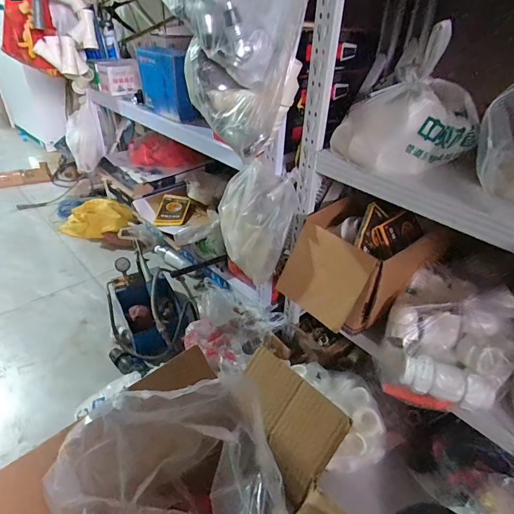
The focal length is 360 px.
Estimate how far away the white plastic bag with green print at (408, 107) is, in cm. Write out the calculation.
Edges: (451, 20), (331, 150)
Actual size ≈ 34.3 cm
Size in pixels = sqrt((451 - 331)^2 + (150 - 20)^2) = 177 px
Depth = focal length * actual size / size in pixels = 360 * 34.3 / 177 = 69.8 cm
